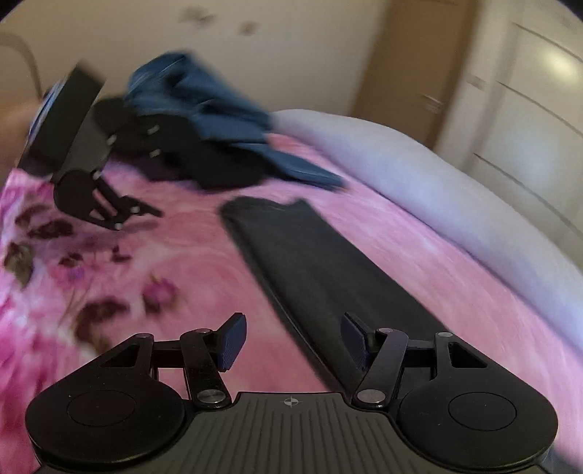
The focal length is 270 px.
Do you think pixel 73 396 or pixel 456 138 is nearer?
pixel 73 396

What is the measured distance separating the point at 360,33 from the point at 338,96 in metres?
0.603

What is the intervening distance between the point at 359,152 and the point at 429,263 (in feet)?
1.209

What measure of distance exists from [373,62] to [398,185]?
181.7 centimetres

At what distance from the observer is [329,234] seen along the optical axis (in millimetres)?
450

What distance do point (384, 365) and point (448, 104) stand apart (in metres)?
2.109

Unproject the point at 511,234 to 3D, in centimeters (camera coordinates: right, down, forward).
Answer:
(55.4, -4.9, 50.5)

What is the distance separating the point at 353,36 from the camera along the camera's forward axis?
61.71 inches

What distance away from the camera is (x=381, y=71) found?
1718mm

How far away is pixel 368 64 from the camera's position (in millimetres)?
1761

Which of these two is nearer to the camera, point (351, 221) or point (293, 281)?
point (293, 281)

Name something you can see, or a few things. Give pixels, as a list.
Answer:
- blue garment [219, 106]

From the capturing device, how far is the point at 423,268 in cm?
45.7

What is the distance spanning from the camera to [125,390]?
53mm

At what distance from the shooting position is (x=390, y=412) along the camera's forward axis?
5.3 centimetres

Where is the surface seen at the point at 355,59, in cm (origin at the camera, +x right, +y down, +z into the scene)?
(54.3, -154.9, 172.5)

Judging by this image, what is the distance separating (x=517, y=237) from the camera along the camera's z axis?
0.496 m

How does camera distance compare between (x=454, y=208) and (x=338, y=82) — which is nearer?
(x=454, y=208)
